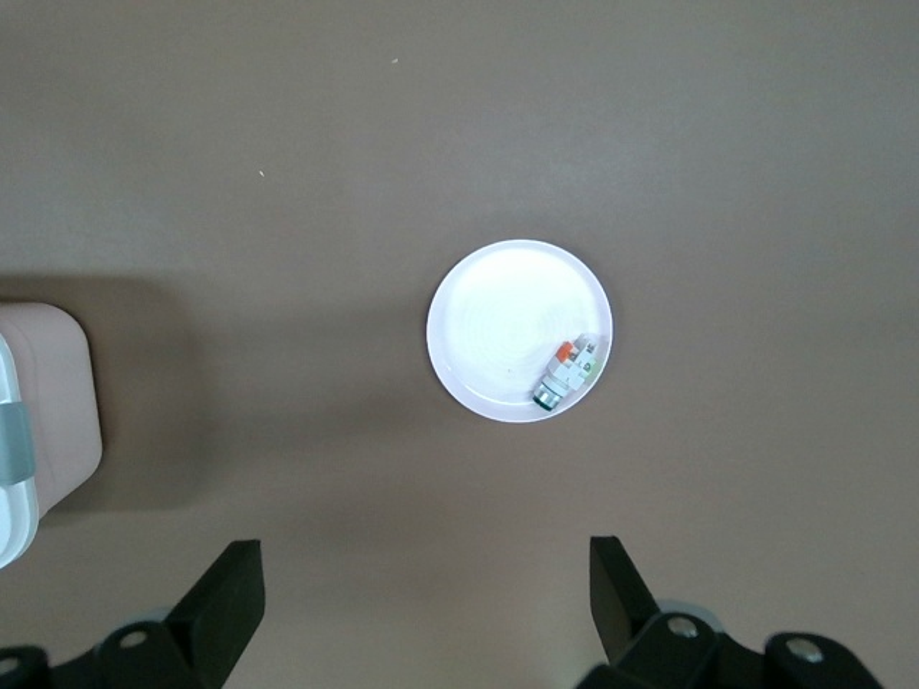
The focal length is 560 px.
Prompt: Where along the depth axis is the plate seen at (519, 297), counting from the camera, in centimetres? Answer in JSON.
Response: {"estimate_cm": 56.2}

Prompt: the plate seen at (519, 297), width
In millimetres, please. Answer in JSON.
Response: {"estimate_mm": 185}

